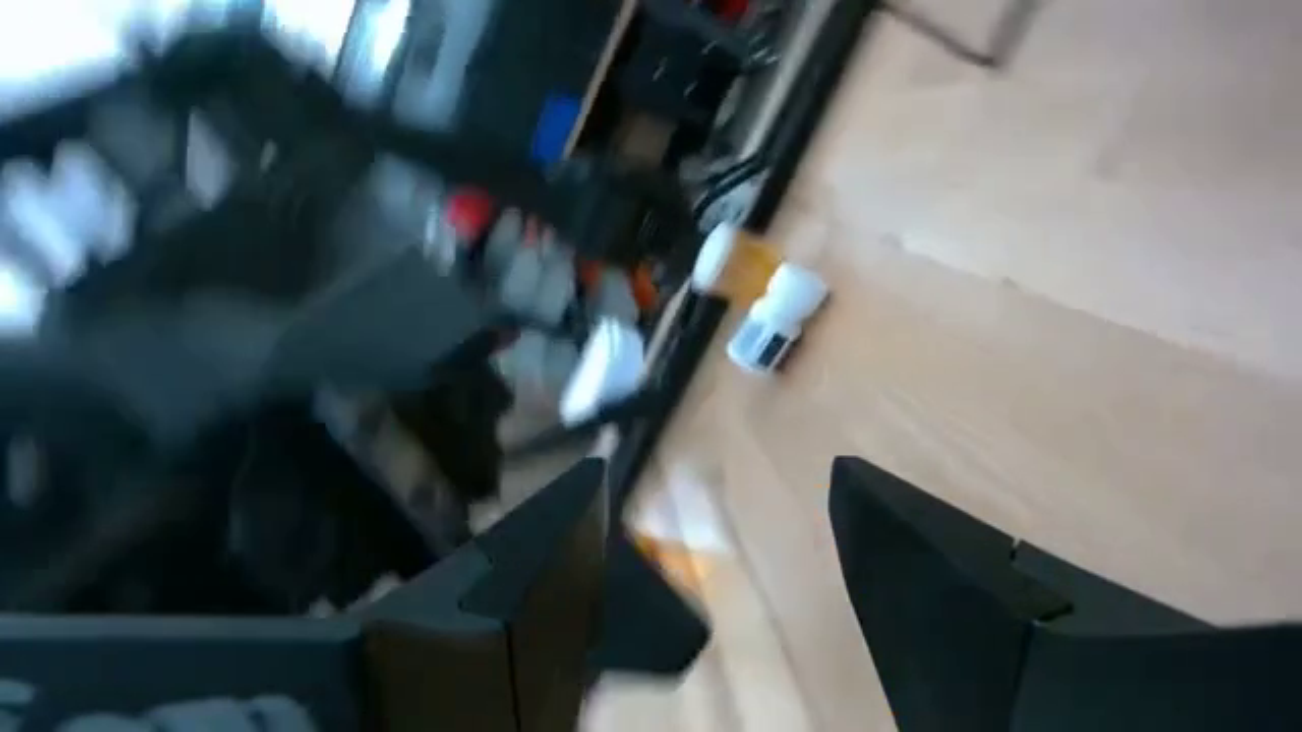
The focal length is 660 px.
distance camera the white bottle at (770,328)
Report lengths in cm. Leave out the unit. Answer: 40.7
Tell me how wide the white bottle at (770,328) is. Report lengths in cm. Leave out the unit. Answer: 3.2
What's the biggest dimension of the white bottle at (770,328) (cm)? Leave out the unit. Answer: 7.1
